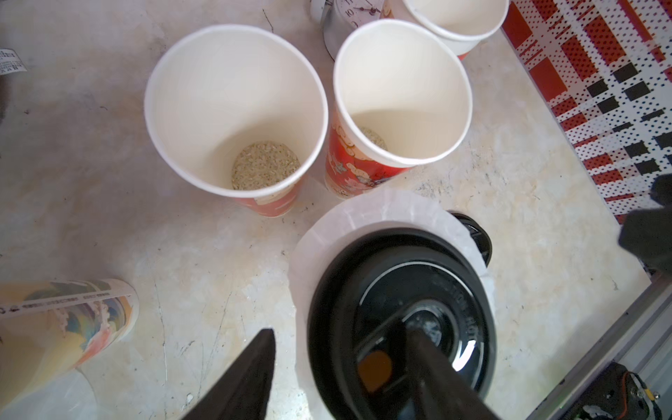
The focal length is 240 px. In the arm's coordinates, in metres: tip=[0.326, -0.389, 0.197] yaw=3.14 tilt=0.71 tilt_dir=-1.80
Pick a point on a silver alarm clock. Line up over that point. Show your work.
Silver alarm clock: pixel (341, 16)
Where the gripper would land: (339, 341)
Offset right in the image ~ 0.028 m
Offset up in the image ~ 0.301 m
Image right, in the arm's axes = (cos(yaw), sin(yaw)) = (cos(3.14), sin(3.14)) = (-1.000, 0.002)
Image up, in the arm's axes = (-sin(yaw), cos(yaw)) = (-0.002, -1.000)
Move = offset right * image right + offset up * image up = 0.028 * (-1.000, 0.002) + 0.301 * (-0.002, -1.000) = (-0.029, -0.301) m
Target = tip + move = (0.326, -0.389) + (-0.029, -0.301) = (0.297, -0.690) m
Length of the move = sqrt((-0.029)**2 + (-0.301)**2) = 0.302 m
Already lined up (within 0.02 m)? 0.302 >= 0.02, so no
